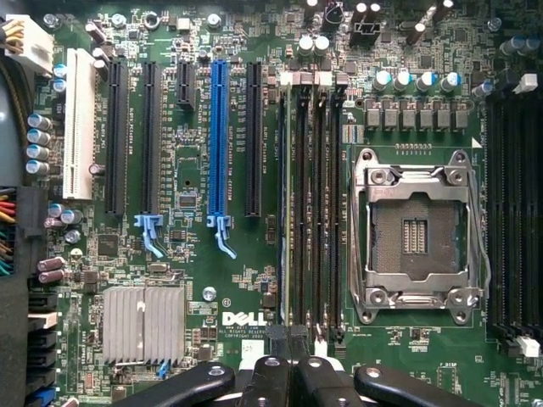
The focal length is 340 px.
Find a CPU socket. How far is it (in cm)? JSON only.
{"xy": [413, 245], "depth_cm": 19.7}
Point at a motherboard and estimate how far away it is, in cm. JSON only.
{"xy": [253, 165], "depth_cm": 19.4}
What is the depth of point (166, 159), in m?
0.201
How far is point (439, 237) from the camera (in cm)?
19.6
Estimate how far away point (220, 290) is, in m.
0.199
